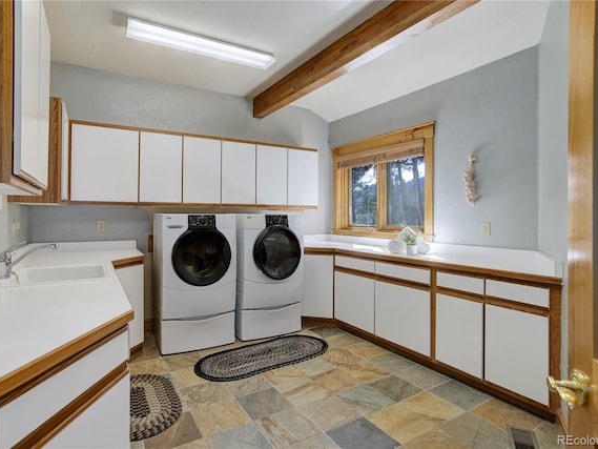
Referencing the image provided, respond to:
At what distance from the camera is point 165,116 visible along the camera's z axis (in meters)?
3.60

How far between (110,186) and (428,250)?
9.56 feet

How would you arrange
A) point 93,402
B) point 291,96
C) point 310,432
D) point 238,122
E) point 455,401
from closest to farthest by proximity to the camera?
point 93,402
point 310,432
point 455,401
point 291,96
point 238,122

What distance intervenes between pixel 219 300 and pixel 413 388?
176 cm

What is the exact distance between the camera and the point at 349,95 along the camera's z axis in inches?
153

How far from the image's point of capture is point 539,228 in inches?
98.9

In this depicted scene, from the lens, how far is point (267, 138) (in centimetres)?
421

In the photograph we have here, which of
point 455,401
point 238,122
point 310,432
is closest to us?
point 310,432

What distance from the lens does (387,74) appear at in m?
3.31

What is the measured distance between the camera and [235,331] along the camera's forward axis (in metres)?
3.38

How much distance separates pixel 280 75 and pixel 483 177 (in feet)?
6.91

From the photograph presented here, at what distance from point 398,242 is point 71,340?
275 centimetres

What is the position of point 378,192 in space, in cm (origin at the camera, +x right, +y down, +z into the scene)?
(92, -36, 398)

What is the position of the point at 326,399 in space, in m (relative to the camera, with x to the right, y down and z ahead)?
(0.18, 1.17, 2.29)

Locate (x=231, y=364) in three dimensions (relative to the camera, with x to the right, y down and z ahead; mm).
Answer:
(-554, 1147, 2789)

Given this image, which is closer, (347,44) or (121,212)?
(347,44)

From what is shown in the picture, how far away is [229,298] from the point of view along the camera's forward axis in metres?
3.22

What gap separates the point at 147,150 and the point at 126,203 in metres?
0.52

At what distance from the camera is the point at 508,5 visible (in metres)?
2.23

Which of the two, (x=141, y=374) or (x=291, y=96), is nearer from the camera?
(x=141, y=374)

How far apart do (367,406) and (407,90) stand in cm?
292

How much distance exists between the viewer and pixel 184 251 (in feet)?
9.94

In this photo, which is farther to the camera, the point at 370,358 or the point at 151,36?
the point at 370,358
